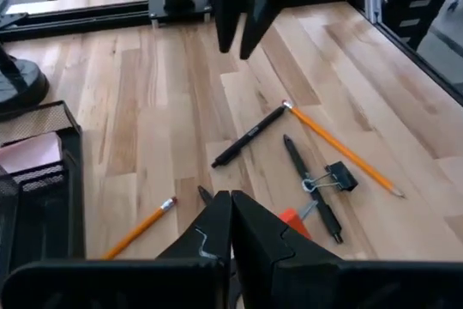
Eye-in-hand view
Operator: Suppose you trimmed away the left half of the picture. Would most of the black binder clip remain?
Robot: Yes
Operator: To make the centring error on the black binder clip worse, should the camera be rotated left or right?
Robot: Left
